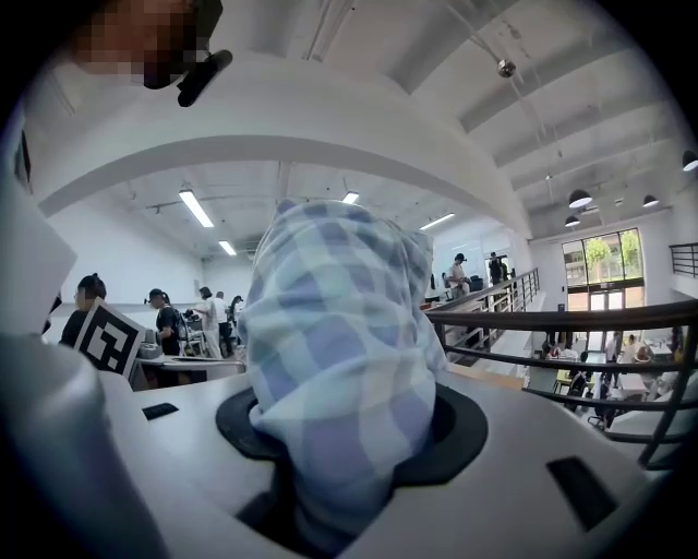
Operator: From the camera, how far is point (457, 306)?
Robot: Approx. 133.2 cm
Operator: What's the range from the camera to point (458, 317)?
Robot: Approx. 83.3 cm
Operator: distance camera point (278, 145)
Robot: Approx. 75.9 cm
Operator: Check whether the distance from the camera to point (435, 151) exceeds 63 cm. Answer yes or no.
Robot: Yes
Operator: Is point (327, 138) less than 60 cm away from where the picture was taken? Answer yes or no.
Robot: No
